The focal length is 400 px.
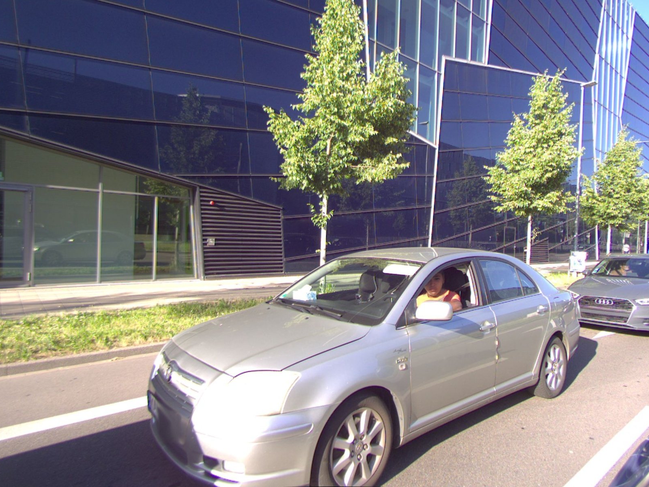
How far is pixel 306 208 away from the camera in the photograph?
45.5 ft

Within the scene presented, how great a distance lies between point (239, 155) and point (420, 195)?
8702 mm

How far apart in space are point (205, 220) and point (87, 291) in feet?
12.0

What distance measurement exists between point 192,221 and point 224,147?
2298 mm

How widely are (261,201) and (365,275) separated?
905 centimetres

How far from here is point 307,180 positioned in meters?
8.46

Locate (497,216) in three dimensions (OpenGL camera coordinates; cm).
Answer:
(956, 141, -2196)

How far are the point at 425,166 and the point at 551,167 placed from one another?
5465 mm

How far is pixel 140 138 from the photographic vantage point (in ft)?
34.4

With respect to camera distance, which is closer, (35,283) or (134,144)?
(35,283)

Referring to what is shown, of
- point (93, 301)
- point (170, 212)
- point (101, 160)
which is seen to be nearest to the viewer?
point (93, 301)

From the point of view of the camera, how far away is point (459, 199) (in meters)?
19.5

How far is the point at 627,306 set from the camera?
677 cm

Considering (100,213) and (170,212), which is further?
(170,212)

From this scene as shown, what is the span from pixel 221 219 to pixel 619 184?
2044 centimetres

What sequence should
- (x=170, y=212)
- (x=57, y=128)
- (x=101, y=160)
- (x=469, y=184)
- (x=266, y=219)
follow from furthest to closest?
(x=469, y=184), (x=170, y=212), (x=266, y=219), (x=101, y=160), (x=57, y=128)

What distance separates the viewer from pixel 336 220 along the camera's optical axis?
48.4 ft

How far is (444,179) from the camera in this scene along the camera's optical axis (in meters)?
18.7

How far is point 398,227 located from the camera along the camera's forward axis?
55.6ft

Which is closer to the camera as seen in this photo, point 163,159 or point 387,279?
point 387,279

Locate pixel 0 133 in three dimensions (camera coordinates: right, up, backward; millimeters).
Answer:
(-7176, 2352, -9107)

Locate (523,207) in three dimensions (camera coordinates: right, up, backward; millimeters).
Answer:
(7782, 1332, -15479)

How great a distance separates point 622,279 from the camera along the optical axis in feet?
24.0
